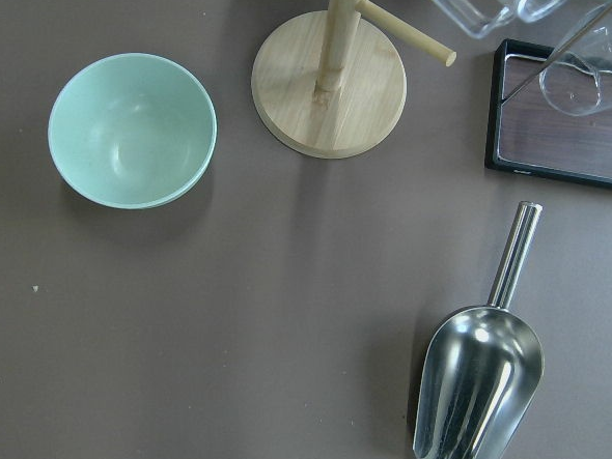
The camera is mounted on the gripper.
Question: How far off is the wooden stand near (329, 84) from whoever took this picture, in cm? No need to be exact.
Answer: 44 centimeters

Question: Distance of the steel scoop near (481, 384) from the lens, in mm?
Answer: 411 millimeters

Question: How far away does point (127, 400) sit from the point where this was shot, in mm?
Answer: 404 millimeters

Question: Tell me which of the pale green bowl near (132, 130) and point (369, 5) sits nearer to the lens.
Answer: Point (369, 5)

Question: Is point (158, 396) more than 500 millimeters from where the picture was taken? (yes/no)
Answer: No

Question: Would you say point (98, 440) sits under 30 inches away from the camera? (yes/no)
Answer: Yes

